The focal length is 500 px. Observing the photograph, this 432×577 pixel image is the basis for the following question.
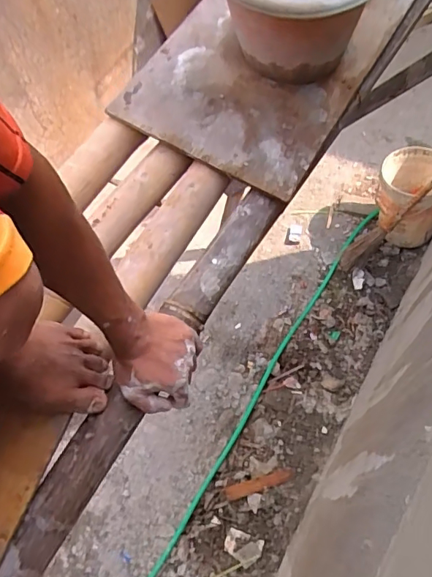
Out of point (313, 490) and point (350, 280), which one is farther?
point (350, 280)

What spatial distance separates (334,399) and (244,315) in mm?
544

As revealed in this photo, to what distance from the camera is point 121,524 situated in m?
1.973

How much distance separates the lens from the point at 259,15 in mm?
582

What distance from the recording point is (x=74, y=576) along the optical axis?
1.913 meters

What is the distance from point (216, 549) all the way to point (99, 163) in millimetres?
1692

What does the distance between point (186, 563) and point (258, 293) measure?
1116 millimetres

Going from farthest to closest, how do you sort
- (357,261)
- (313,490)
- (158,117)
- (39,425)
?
1. (357,261)
2. (313,490)
3. (158,117)
4. (39,425)

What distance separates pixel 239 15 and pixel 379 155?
2.205 metres

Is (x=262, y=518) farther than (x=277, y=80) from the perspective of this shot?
Yes

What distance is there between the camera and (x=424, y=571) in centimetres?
54.8

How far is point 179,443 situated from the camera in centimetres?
209.4

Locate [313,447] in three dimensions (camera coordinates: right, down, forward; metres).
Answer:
(0.400, 0.643, 2.018)

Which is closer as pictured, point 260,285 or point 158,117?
point 158,117

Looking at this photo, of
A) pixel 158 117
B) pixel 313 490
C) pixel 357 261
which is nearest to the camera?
pixel 158 117

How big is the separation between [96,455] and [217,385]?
1.602 metres

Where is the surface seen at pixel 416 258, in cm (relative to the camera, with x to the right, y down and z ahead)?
(93.0, -13.9, 221.8)

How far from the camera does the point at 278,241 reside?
7.798 feet

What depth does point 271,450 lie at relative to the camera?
2.047 meters

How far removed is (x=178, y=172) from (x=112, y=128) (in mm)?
114

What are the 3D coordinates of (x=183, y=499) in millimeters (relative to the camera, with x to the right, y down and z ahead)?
(-119, 814, 1981)

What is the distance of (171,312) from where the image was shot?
2.033 ft

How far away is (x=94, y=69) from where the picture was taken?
8.141 feet
